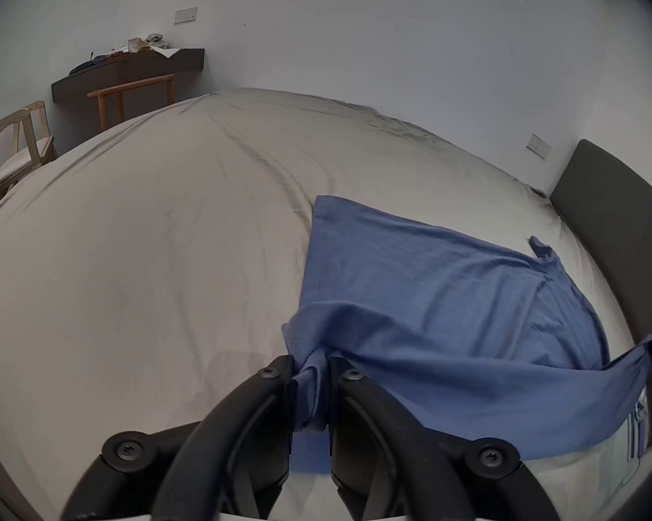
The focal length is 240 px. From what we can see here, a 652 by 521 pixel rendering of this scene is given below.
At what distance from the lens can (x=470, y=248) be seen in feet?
1.08

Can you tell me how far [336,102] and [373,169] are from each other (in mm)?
812

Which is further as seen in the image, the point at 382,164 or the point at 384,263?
the point at 382,164

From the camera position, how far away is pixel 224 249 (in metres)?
0.23

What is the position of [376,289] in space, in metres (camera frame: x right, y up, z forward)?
(0.051, -0.029, 0.231)

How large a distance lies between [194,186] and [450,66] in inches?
49.84

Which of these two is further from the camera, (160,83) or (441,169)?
(160,83)

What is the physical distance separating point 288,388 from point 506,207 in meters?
0.77

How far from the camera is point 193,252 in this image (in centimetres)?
21.7

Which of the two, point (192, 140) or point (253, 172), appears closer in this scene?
point (253, 172)

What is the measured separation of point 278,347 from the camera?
17.5 cm

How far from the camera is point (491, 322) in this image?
237 mm

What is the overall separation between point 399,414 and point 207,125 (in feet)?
2.16

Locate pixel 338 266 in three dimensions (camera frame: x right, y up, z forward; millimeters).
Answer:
(13, -6, 242)

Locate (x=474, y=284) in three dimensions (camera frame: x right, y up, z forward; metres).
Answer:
(0.195, -0.032, 0.272)

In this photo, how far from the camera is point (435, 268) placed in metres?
0.27

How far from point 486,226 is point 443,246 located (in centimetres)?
20.8

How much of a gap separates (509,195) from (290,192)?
833 millimetres

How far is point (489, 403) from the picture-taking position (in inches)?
7.06

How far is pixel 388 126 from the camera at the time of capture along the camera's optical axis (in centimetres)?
84.2

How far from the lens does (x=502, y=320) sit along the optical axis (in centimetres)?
24.2

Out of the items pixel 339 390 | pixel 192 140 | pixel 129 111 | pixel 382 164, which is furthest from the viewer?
pixel 129 111

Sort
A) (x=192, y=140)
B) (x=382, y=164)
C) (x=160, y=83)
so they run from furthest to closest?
(x=160, y=83)
(x=382, y=164)
(x=192, y=140)
